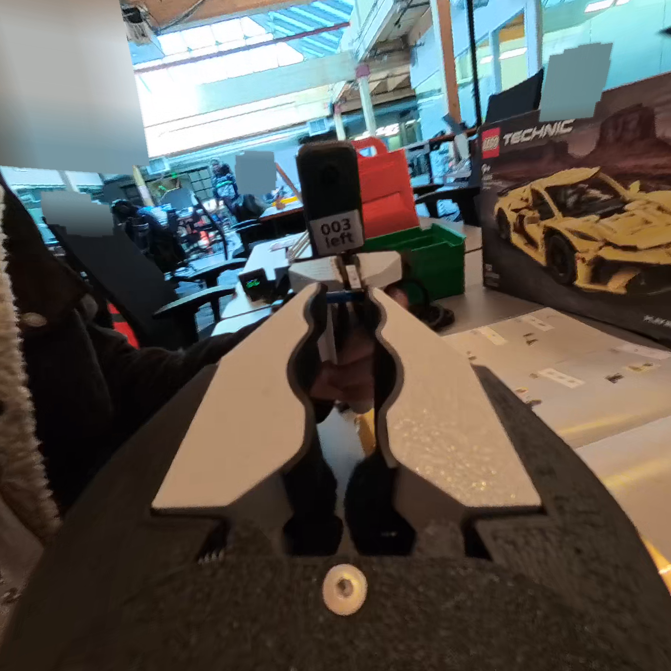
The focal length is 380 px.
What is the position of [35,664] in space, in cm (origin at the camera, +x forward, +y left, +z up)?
(4.9, 3.7, -4.1)

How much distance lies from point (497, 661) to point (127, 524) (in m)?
0.06

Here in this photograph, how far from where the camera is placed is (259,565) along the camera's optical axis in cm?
5.3

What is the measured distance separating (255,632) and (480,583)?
29 millimetres

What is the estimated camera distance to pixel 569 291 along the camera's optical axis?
493 millimetres

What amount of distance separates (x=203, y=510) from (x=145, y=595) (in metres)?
0.01

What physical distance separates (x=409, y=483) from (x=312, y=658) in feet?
0.10

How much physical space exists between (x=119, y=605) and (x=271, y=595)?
2.2 cm

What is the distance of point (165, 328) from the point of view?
46.25 inches

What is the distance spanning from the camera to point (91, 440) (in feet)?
1.15

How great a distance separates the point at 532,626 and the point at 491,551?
0.038 feet

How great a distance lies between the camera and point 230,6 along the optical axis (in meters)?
4.37

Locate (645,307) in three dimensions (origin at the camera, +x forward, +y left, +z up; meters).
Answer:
(0.404, -0.347, 0.031)

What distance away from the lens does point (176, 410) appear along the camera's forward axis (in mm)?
84

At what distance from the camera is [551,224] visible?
0.49m

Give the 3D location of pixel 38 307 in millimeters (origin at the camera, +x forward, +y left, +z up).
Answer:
(320, 243, 23)

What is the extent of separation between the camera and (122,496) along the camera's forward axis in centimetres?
6.7

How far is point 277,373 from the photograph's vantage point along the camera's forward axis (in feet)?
0.30
